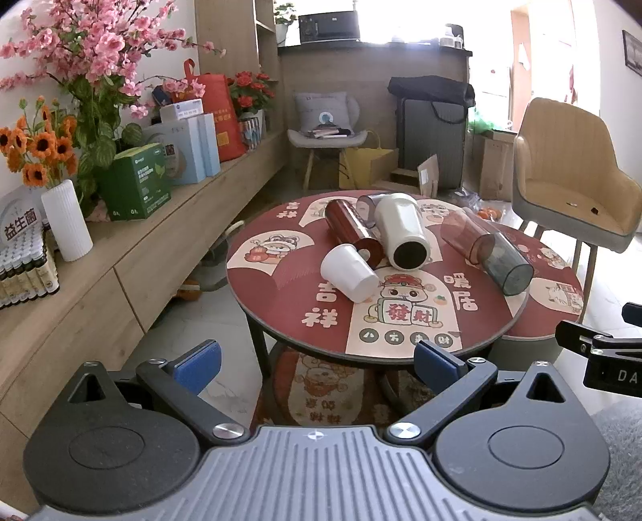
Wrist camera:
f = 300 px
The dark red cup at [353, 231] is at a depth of 46.6cm.
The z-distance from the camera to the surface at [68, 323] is 43.2cm.
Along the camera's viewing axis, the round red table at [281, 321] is 38.7cm out.
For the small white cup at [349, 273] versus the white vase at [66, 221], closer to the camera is the small white cup.
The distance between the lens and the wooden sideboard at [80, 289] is 47.5cm.
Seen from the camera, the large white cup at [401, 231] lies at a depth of 43.8cm.
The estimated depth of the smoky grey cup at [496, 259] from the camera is 40.4cm.
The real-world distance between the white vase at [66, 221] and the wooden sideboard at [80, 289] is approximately 19.2cm.
